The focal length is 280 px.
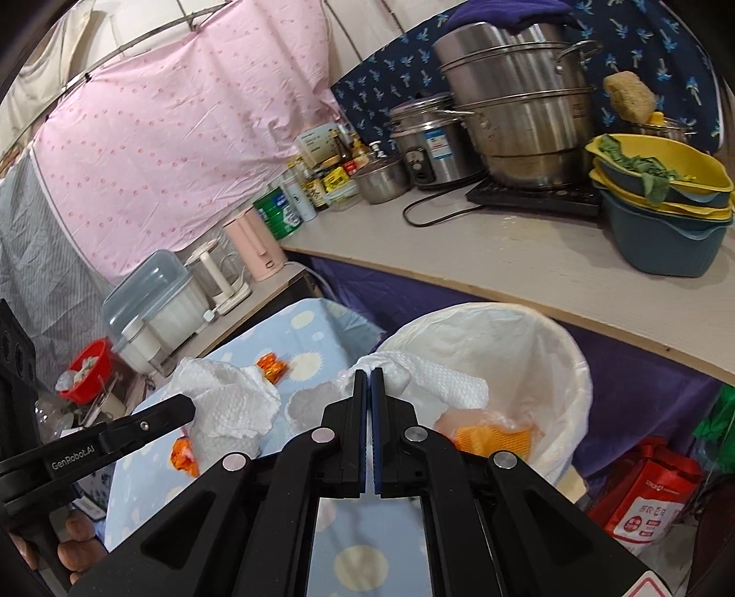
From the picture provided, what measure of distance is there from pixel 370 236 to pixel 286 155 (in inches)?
29.42

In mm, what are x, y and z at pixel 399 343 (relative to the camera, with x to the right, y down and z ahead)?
(38, 45, 366)

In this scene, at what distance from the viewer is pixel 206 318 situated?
2.736ft

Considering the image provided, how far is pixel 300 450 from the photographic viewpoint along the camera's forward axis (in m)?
0.069

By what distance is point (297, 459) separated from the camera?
0.216 ft

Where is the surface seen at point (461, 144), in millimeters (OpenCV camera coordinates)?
(233, -414, 608)

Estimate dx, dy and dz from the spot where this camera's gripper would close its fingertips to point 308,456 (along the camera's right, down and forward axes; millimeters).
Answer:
(-17, 3, -62)

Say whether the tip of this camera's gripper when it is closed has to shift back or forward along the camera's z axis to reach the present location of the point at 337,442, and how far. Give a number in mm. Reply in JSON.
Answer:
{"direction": "back", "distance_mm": 54}

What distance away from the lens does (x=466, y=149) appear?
61.7 cm

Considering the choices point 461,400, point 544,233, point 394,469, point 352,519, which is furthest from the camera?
point 544,233

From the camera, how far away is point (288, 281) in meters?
0.841

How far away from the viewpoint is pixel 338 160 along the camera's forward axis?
1.091 metres

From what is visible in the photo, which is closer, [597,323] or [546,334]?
[597,323]

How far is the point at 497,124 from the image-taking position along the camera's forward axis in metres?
0.355

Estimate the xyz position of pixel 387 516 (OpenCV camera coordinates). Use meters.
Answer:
(0.017, 0.201, 0.221)

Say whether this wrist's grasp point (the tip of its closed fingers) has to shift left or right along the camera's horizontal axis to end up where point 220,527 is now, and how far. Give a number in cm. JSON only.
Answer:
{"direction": "left", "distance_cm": 3.3}

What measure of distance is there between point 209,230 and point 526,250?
3.488 ft

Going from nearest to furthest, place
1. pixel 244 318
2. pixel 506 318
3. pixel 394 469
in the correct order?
1. pixel 394 469
2. pixel 506 318
3. pixel 244 318

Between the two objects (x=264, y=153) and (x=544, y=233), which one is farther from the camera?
(x=264, y=153)

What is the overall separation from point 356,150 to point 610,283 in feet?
3.439

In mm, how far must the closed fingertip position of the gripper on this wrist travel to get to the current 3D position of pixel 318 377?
302

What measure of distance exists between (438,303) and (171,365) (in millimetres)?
803

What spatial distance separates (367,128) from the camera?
1.104 metres

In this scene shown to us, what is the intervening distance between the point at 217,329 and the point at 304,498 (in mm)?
876

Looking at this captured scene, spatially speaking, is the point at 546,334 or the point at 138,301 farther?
the point at 138,301

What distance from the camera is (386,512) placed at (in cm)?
22.6

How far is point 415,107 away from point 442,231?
350 millimetres
